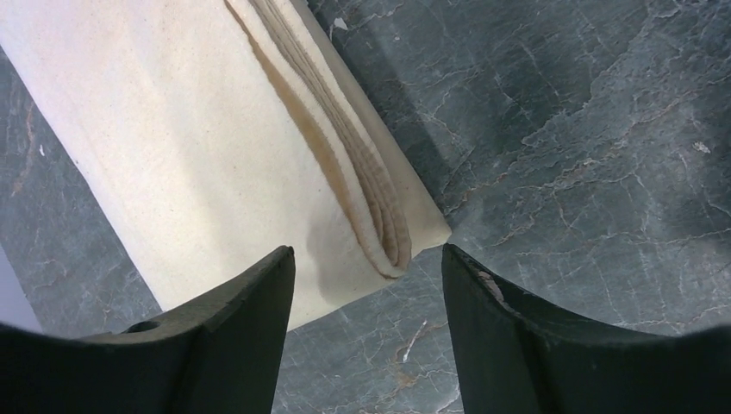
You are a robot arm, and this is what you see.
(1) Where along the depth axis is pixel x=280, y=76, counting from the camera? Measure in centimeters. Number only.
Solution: 15.1
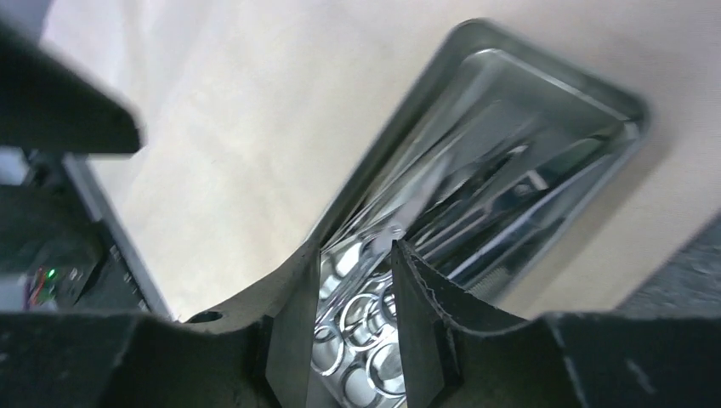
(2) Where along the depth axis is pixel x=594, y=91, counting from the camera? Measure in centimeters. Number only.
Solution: 15.4
